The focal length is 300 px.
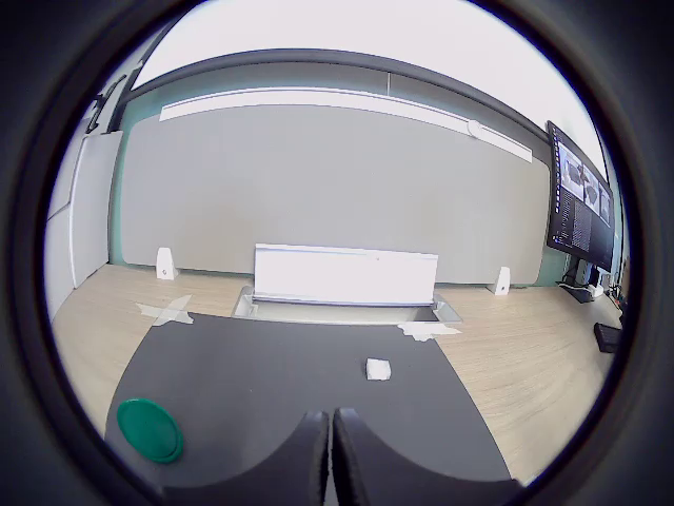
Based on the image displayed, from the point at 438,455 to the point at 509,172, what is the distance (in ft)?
1.736

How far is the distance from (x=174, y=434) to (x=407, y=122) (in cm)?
53.9

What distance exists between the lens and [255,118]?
0.411 meters

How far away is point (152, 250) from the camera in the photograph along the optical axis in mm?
458

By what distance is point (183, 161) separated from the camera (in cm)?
41.6

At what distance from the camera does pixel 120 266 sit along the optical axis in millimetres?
480

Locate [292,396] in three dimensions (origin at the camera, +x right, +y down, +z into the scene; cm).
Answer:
(-4.6, 12.9, 25.4)

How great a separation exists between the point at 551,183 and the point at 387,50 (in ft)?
1.630

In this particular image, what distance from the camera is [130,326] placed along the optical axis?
0.964ft

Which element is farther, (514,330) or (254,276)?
(254,276)

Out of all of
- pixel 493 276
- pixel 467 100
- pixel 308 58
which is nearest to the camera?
pixel 308 58

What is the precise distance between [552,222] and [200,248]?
0.758m

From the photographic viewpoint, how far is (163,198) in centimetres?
43.1

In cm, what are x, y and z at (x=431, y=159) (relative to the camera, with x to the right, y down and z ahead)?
(15.5, -17.3, 46.0)

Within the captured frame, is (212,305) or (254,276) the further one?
(254,276)

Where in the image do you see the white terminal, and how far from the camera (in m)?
(378, 369), 0.300 m

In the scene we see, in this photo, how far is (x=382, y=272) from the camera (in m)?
0.494

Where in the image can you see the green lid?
(149, 428)

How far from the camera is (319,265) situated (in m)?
0.481
